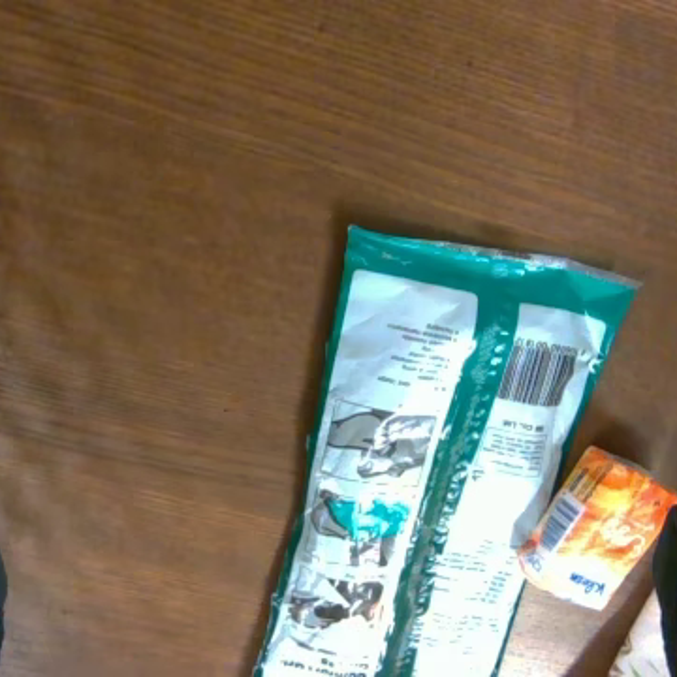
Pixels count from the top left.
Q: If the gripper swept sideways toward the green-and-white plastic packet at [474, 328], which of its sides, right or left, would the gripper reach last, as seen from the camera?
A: right
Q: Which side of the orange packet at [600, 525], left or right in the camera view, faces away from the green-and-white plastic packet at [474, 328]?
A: right
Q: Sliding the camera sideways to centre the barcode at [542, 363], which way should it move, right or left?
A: right
